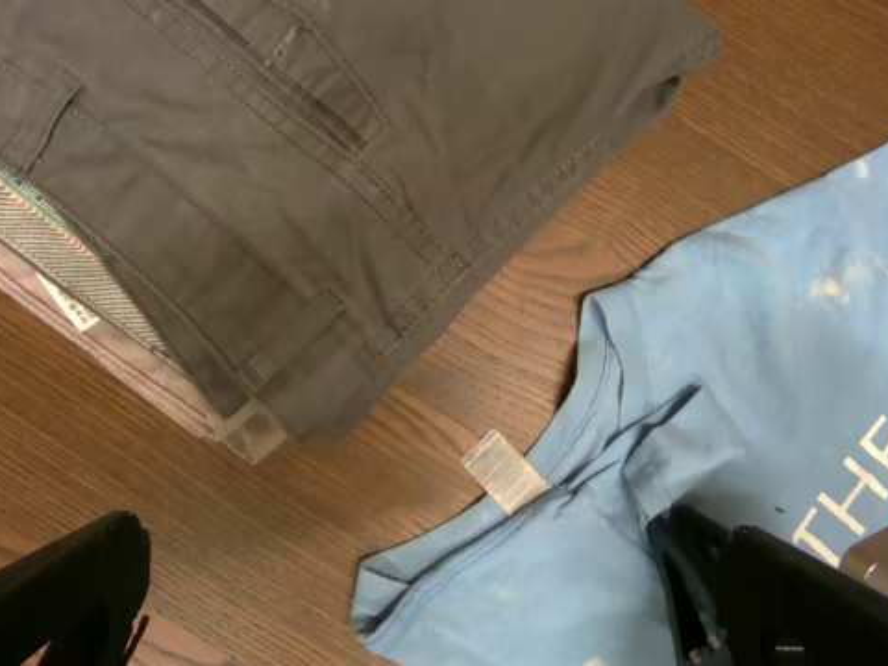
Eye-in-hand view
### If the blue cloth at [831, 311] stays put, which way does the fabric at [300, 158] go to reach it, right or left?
right

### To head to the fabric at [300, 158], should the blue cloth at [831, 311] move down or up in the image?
up

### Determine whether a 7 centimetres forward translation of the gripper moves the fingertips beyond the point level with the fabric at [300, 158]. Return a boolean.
false

